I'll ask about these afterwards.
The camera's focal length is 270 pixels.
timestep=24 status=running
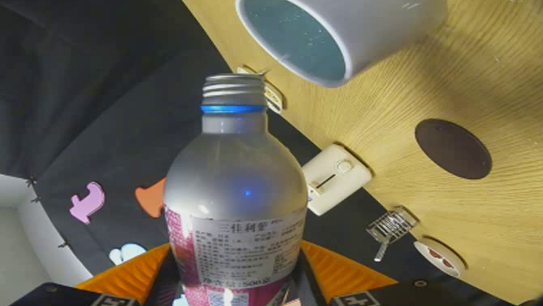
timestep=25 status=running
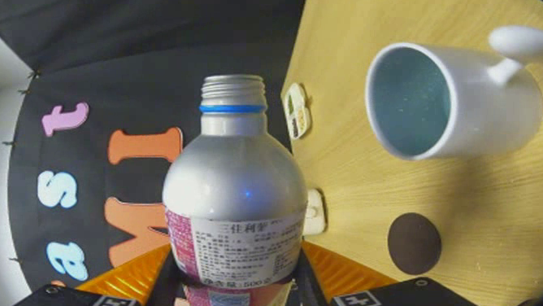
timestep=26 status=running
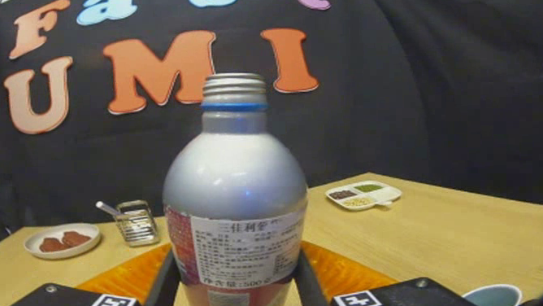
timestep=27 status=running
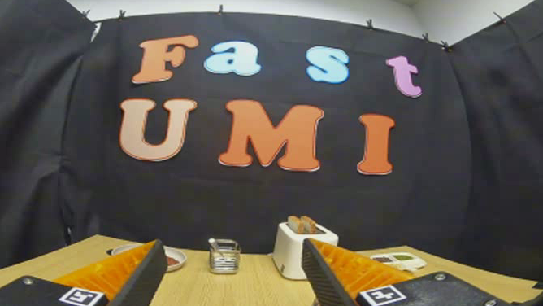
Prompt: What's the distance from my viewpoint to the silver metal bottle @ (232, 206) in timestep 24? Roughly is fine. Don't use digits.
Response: Ninety millimetres

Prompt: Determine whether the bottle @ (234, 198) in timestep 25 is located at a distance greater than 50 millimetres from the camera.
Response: Yes

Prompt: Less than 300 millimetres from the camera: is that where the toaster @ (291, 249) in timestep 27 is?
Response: No

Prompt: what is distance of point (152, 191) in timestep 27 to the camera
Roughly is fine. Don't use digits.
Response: Nine hundred seventy-one millimetres

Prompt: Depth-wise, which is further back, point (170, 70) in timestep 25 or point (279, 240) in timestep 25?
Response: Point (170, 70) in timestep 25

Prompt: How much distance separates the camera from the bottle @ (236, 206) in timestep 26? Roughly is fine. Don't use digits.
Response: Ninety-three millimetres

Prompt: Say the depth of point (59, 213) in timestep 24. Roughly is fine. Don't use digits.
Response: Nine hundred eighty-three millimetres

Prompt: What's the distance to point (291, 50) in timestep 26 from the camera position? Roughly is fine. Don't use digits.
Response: Eight hundred ninety-six millimetres

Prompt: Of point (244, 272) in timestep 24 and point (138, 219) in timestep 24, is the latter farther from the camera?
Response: Yes

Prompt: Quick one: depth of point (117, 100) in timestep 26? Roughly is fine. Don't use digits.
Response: Seven hundred fifty-four millimetres

